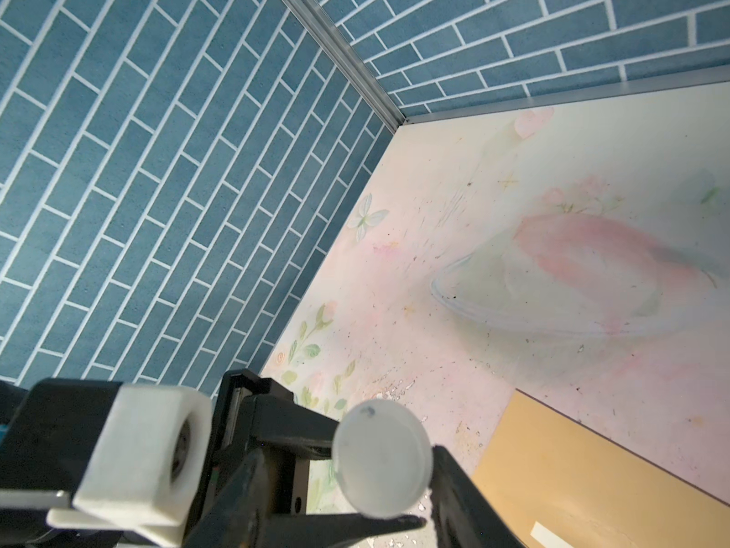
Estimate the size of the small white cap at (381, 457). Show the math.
Real size ≈ 2.7 cm
Edges: (337, 480), (426, 435)
Size in the image = √((426 - 337)² + (480 - 435)²) = 100 px
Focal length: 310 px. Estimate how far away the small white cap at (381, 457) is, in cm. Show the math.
Distance = focal length × real size / size in the image = 310 × 2.7 / 100 = 8.4 cm
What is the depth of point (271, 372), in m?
0.67
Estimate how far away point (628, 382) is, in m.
0.27
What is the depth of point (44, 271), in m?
0.51
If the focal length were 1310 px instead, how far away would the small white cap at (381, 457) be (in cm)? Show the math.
Distance = focal length × real size / size in the image = 1310 × 2.7 / 100 = 35.4 cm
